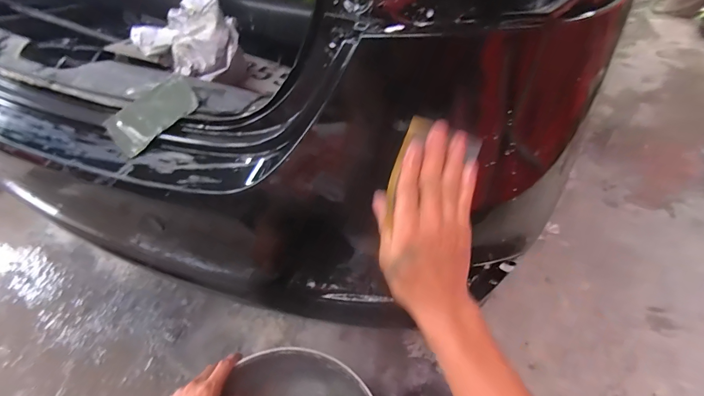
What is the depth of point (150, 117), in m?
0.46
